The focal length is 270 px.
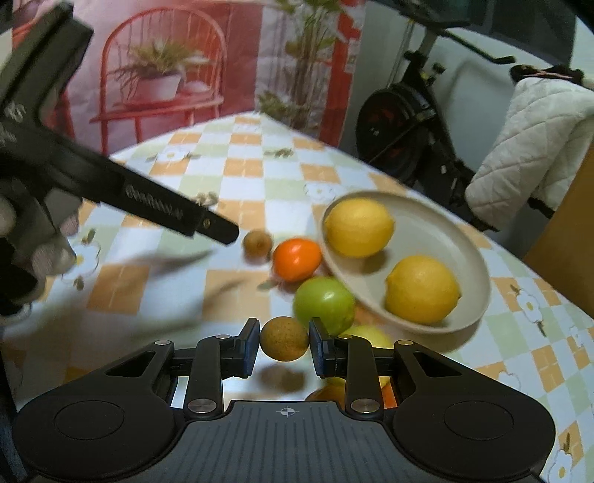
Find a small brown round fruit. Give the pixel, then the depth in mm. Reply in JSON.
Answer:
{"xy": [284, 338], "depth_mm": 130}

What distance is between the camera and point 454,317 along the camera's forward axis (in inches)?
8.56

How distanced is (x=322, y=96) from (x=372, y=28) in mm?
625

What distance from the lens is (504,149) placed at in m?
0.496

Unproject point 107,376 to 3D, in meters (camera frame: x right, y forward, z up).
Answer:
(-0.049, 0.060, -0.032)

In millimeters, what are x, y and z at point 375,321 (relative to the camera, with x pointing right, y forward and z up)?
(78, 223, -52)

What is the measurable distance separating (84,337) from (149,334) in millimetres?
62

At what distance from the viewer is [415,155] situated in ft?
3.308

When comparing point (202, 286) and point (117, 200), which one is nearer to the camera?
point (117, 200)

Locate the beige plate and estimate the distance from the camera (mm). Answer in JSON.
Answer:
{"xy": [438, 230], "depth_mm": 305}

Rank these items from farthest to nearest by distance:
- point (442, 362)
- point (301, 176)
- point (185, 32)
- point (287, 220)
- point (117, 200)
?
point (185, 32) → point (301, 176) → point (287, 220) → point (117, 200) → point (442, 362)

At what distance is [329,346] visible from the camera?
0.104 metres

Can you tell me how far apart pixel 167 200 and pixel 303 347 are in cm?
9.9

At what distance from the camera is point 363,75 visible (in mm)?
1178

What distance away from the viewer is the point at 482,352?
0.204 meters

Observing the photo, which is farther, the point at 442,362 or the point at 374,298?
the point at 374,298

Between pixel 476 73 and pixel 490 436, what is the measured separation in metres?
1.429

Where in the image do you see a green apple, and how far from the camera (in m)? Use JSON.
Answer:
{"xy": [323, 305], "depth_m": 0.185}

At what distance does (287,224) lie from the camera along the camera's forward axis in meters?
0.299

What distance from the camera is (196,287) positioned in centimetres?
22.9
